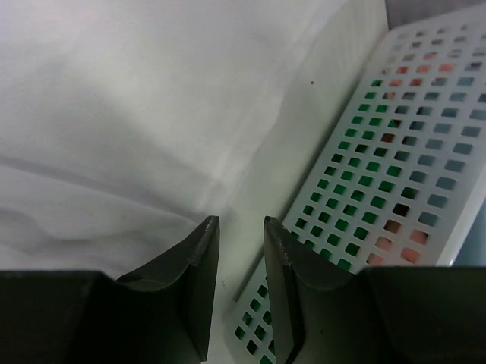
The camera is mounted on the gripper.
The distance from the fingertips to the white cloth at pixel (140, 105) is seven centimetres.
